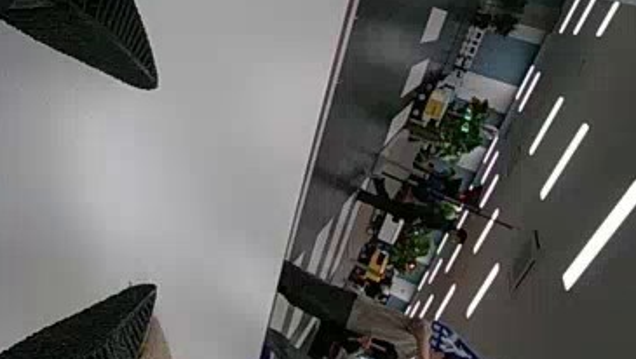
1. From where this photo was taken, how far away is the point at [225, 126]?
It's roughly 35.8 centimeters from the lens.
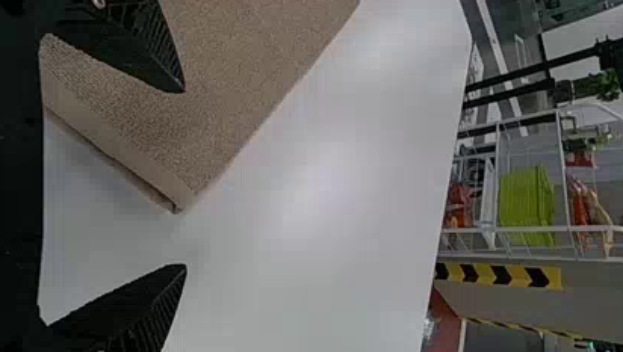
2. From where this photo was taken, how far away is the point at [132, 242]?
It's roughly 22.7 centimeters from the lens.
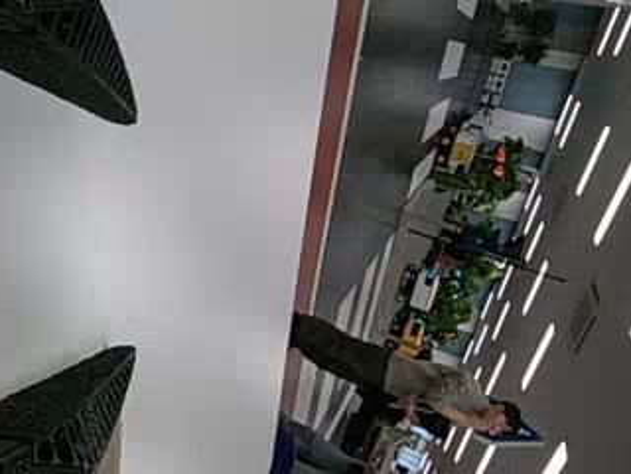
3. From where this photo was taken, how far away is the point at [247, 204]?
It's roughly 47.9 centimeters from the lens.
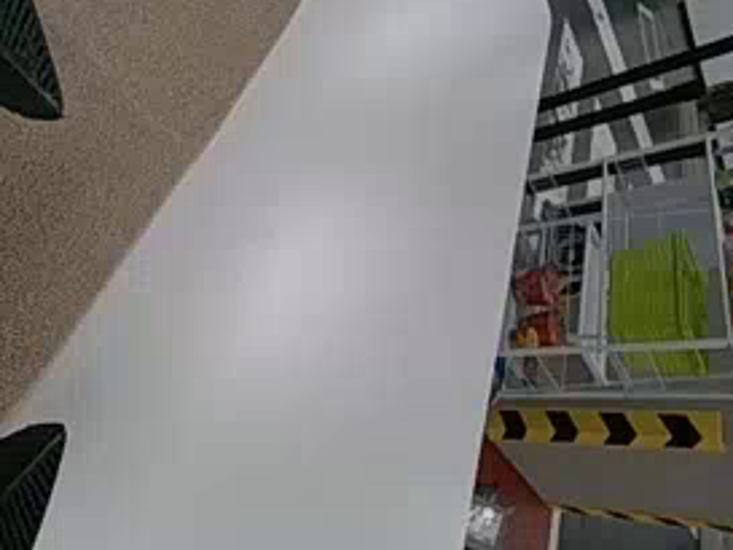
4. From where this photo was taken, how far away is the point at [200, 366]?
It's roughly 32.5 centimeters from the lens.
